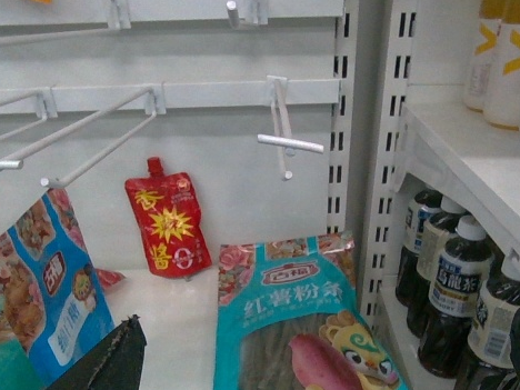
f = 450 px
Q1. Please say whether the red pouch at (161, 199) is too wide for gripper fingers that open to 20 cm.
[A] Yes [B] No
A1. B

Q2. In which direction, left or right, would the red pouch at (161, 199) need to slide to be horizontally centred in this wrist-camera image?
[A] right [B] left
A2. A

